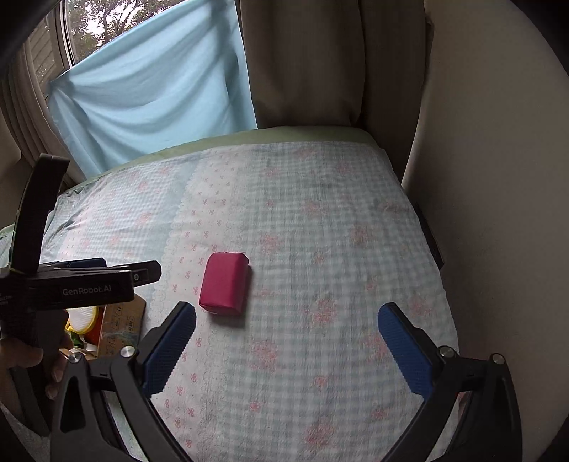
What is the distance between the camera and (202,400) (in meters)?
0.248

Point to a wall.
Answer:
(498,213)

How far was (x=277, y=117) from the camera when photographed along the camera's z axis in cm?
66.9

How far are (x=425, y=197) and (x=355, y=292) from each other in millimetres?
490

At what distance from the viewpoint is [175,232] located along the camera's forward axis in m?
0.444

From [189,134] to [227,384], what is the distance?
3.328ft

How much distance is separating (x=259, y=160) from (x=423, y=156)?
20.87 inches

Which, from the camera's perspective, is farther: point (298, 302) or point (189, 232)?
point (189, 232)

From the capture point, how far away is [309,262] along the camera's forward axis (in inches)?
14.56

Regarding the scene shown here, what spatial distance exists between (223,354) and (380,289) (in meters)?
0.269

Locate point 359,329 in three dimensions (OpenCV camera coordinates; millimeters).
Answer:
(111, 132, 293)

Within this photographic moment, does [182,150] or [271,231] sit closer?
[271,231]

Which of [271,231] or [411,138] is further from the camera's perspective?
[411,138]

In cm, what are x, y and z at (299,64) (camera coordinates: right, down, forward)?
(4.5, -53.9, 50.1)

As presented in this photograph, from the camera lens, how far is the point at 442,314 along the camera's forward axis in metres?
0.269

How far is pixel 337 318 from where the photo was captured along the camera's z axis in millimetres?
308

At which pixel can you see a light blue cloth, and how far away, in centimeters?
[152, 89], 66.0 centimeters

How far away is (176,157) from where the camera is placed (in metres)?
0.636

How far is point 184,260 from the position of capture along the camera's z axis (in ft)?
1.319
